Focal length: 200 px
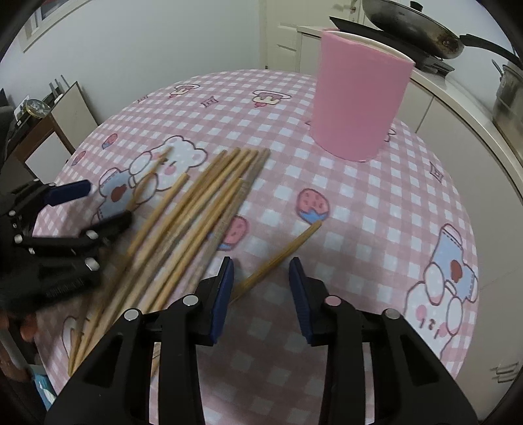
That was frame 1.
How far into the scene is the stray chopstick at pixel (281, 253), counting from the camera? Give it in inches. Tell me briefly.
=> 5.1 in, roughly.
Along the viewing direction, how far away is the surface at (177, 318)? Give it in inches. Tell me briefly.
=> Close to 2.6 in.
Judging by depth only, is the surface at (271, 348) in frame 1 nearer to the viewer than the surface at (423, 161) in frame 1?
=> Yes.
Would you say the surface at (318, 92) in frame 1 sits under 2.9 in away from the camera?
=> No.
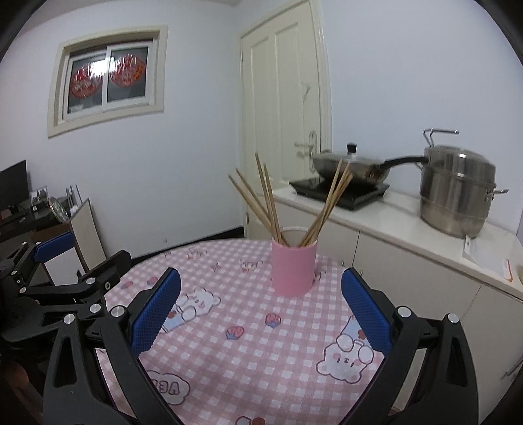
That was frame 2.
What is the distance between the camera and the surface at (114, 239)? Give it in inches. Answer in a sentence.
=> The surface at (114, 239) sits about 52.6 in away.
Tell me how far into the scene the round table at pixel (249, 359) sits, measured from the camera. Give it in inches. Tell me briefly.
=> 8.9 in.
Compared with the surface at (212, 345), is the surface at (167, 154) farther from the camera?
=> Yes.
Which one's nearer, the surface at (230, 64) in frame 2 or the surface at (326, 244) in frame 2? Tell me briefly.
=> The surface at (326, 244) in frame 2.
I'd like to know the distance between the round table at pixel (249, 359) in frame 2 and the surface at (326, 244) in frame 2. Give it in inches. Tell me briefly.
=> Around 17.2 in, point to point.
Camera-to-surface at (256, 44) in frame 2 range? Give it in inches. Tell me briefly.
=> 47.8 in or so.
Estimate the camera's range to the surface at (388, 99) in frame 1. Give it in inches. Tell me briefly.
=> Around 4.4 in.
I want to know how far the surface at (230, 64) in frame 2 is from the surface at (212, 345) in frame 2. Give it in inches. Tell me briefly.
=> ~77.1 in
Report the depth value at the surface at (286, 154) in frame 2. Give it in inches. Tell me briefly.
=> Around 51.4 in.
